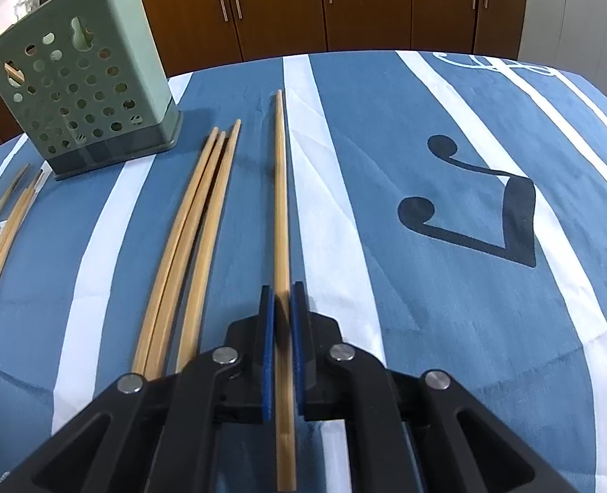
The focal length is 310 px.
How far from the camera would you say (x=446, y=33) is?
3.703 feet

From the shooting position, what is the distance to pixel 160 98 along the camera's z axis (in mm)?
193

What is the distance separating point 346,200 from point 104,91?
0.179 meters

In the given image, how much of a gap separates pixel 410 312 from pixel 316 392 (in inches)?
2.83

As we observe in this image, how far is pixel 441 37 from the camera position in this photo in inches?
45.19

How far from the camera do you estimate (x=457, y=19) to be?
1.056 m

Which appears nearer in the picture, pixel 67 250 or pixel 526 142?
pixel 67 250

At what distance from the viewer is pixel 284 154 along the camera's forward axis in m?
0.191

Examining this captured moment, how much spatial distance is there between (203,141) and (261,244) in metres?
0.110

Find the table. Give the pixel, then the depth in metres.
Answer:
(485,345), 0.114 metres

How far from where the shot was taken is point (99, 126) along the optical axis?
181mm

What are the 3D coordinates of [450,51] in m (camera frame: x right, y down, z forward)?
(0.778, -0.971, 1.211)

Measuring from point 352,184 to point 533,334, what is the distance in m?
0.129

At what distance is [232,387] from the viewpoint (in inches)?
2.80

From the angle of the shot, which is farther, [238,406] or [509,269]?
[509,269]

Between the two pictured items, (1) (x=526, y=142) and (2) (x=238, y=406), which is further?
(1) (x=526, y=142)

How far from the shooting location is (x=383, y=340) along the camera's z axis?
121 millimetres

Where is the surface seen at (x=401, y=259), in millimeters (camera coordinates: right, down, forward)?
(47, 6, 143)
